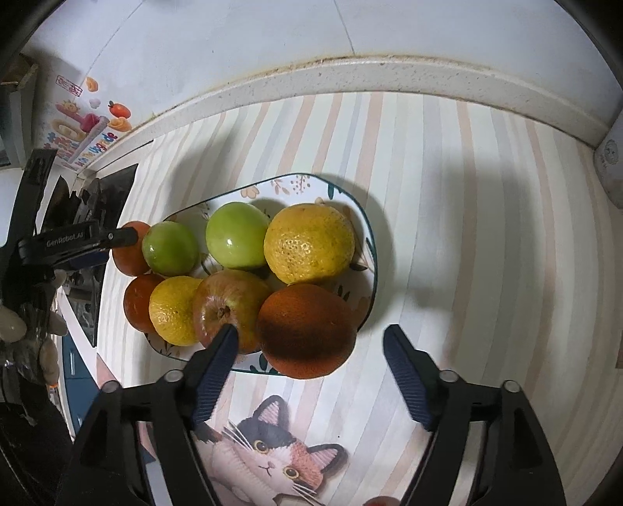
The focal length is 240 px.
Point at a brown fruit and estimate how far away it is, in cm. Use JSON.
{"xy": [306, 327], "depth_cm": 11.6}
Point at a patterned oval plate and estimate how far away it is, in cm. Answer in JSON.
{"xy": [355, 285], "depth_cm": 16.3}
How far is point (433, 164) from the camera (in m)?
0.178
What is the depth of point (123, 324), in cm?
29.5
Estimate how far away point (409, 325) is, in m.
0.163
